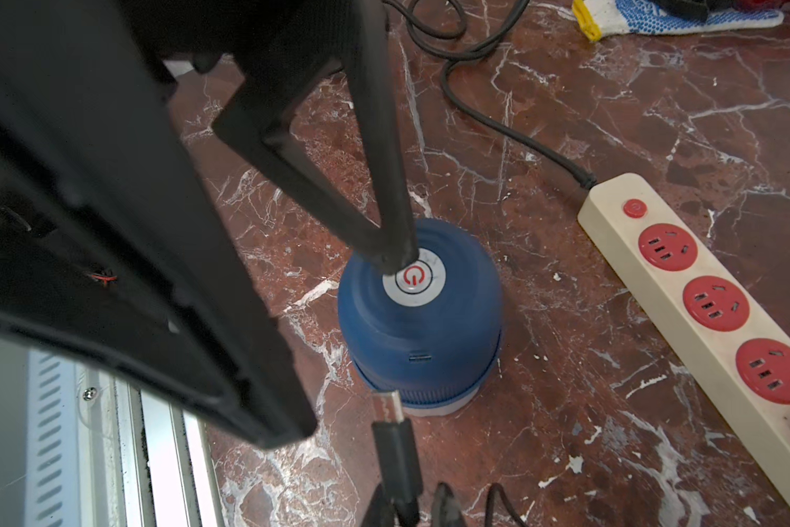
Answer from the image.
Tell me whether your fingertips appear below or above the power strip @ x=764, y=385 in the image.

Below.

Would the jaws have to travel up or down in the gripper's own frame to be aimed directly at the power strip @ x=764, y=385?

Down.

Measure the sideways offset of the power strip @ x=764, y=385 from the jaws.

Right by 20.3 centimeters.

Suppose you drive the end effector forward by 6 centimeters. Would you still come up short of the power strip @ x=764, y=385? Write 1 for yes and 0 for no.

1

